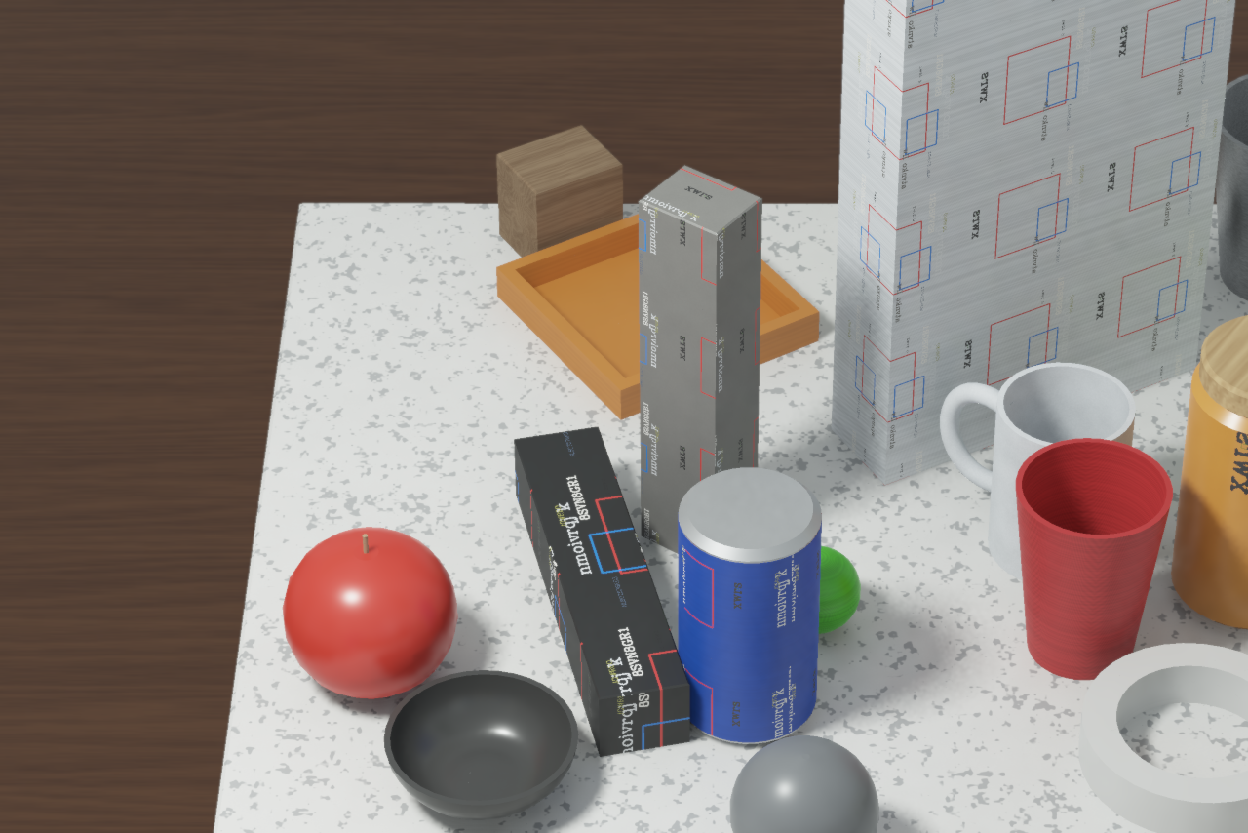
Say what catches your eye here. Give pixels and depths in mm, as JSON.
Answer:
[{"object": "cup", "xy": [1088, 550], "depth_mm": 1781}]

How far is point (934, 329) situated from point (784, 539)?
0.700 ft

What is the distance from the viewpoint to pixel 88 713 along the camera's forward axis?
9.243 feet

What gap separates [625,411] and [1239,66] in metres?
1.596

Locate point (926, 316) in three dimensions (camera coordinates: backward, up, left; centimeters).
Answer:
(-190.3, 5.0, -15.0)

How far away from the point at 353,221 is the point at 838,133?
129.9cm

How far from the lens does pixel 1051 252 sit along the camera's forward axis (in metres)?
1.923

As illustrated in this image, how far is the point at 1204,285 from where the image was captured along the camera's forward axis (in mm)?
2090

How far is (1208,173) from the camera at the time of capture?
194.8cm

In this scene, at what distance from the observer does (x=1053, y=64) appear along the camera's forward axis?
1848 mm

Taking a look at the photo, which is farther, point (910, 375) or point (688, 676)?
point (910, 375)

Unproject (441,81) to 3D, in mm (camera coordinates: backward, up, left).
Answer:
(-3457, 302, 165)

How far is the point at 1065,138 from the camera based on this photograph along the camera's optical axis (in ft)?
6.171

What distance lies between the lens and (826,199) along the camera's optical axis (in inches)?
130.33

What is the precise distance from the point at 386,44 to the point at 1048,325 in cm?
163.8

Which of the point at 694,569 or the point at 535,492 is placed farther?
the point at 535,492

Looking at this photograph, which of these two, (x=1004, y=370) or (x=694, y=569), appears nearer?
(x=694, y=569)

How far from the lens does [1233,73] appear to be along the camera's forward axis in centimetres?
345.5
